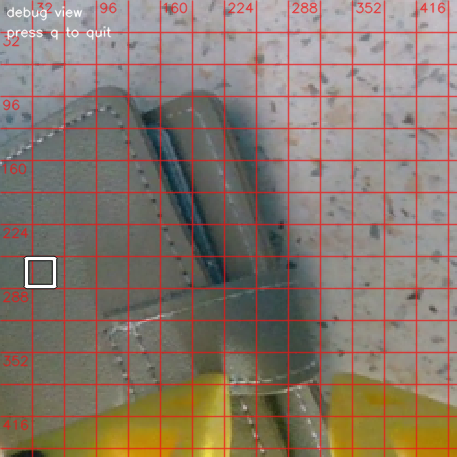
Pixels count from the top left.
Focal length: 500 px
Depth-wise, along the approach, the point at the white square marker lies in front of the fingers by 2.0cm.
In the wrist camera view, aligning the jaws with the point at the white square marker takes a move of 5.0cm left and 1.4cm up.
